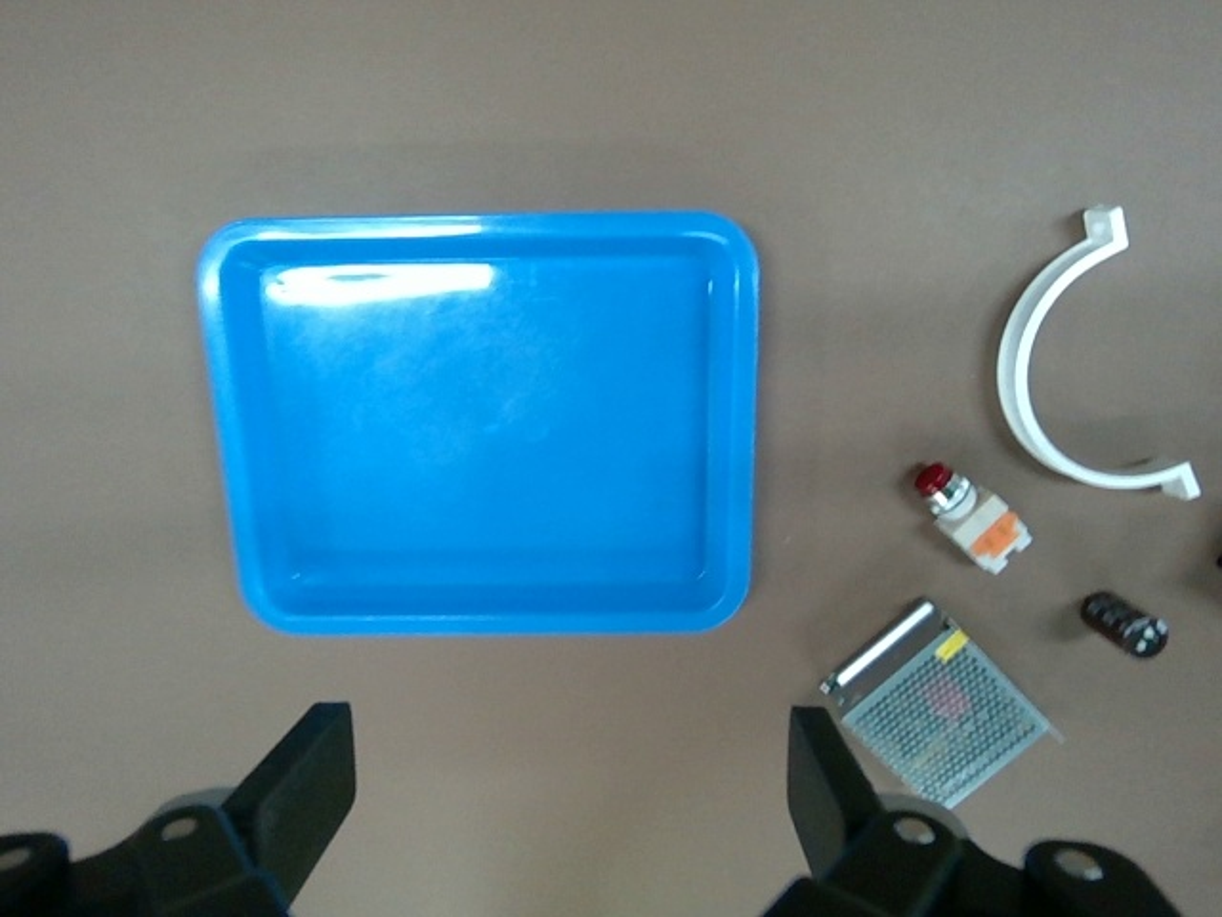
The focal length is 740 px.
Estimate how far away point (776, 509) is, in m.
0.502
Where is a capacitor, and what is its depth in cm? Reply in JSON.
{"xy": [1127, 625], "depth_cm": 47.6}
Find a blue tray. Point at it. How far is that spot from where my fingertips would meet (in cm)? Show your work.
Where the fingertips would meet: pixel (570, 746), depth ≈ 16.4 cm
Blue tray: pixel (485, 419), depth ≈ 48.5 cm
Ahead = object depth − fingertip depth = 48.5 − 16.4 = 32.1 cm
Right of the fingertips ≈ -7.5 cm
Down from the fingertips ≈ -9.3 cm
Distance = √(ahead² + right² + down²) = √(32.1² + (-7.5)² + (-9.3)²) = 34.3 cm
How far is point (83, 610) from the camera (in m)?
0.516
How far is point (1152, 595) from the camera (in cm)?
52.0
